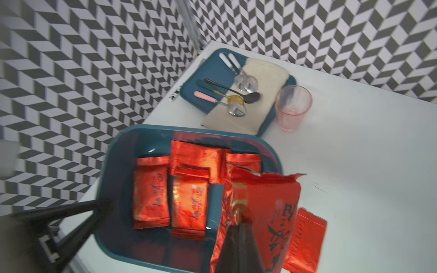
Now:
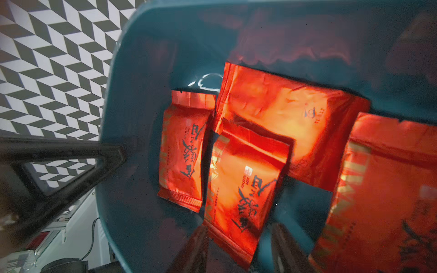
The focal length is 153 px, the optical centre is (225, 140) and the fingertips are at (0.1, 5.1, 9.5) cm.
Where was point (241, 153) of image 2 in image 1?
[189, 180]
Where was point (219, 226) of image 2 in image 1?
[183, 225]
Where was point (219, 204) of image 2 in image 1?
[181, 211]
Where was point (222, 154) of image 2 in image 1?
[179, 183]
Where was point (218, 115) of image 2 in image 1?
[171, 165]
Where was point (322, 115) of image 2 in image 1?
[217, 157]
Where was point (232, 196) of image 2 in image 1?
[188, 202]
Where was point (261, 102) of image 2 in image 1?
[193, 155]
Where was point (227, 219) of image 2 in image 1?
[187, 217]
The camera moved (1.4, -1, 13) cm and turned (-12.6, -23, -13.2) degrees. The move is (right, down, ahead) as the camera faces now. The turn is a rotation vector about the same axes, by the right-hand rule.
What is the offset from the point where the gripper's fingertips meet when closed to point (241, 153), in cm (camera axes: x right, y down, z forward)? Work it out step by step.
In image 1: (189, 180)
Lens distortion: small, but non-square pixels can throw off triangulation
Depth ~ 10.7 cm
Right of the camera = (x - centre x) * depth / focal length = (241 - 225) * 10.7 / 153 = 1.1 cm
Down from the camera = (y - centre y) * depth / focal length = (153 - 140) * 10.7 / 153 = 0.9 cm
From the fingertips = (right, down, depth) - fingertips = (1.1, 0.9, 10.7) - (0.1, 5.1, 9.5) = (1.0, -4.2, 1.2) cm
Between the fingers? no
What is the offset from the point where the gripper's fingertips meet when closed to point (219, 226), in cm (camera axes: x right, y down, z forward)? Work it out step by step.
In image 1: (183, 225)
Lens distortion: small, but non-square pixels can throw off triangulation
Depth ~ 12.3 cm
Right of the camera ~ -0.4 cm
Down from the camera ~ 6.5 cm
From the fingertips = (right, down, depth) - fingertips = (-0.4, 6.5, 12.3) - (0.1, 5.1, 9.5) = (-0.5, 1.4, 2.8) cm
Between the fingers? no
